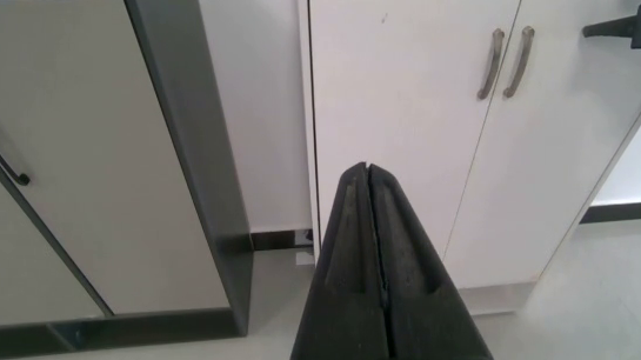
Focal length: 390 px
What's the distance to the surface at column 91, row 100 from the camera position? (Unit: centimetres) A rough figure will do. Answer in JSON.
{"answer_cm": 45}
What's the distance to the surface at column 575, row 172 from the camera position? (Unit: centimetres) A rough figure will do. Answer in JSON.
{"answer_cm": 58}
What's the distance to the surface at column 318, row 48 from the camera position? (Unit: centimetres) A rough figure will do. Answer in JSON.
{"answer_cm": 42}
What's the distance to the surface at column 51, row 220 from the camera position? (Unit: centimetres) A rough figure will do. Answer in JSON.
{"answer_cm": 58}
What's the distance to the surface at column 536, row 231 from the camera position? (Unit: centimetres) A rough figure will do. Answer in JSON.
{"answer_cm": 68}
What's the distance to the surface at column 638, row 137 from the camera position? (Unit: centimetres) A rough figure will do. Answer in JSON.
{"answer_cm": 91}
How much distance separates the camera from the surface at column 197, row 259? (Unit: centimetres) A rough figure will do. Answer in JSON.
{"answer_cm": 65}
